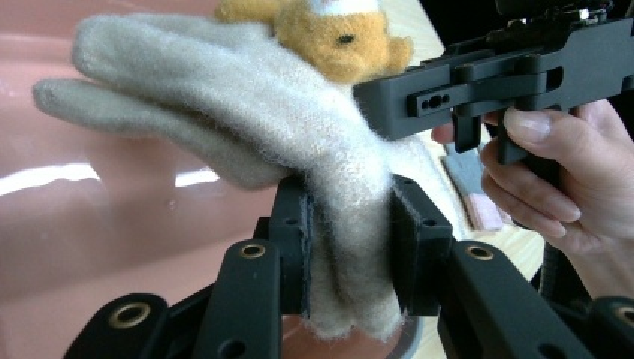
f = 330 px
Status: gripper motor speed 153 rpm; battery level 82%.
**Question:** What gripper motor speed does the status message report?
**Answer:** 153 rpm

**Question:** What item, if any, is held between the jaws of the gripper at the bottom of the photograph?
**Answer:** A cream knitted glove

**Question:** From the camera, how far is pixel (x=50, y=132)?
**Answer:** roughly 19.0 cm

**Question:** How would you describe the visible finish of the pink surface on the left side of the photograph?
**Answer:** The pink surface is smooth and glossy, with bright white reflections.

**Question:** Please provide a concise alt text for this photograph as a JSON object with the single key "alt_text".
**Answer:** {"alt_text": "A black gripper grasps a fuzzy cream glove above a glossy pink surface, with a plush toy behind it and a hand holding another black device at the right."}

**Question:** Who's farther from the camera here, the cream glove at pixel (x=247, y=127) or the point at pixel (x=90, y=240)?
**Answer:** the point at pixel (x=90, y=240)

